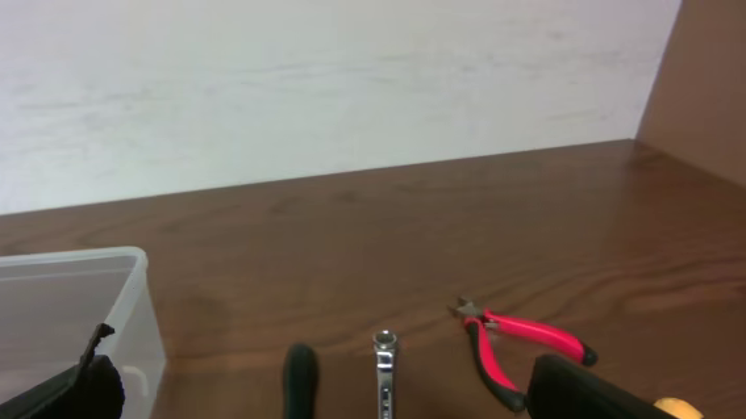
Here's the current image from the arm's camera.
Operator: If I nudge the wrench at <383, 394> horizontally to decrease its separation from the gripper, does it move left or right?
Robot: Left
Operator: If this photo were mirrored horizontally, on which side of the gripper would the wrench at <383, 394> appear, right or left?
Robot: Left
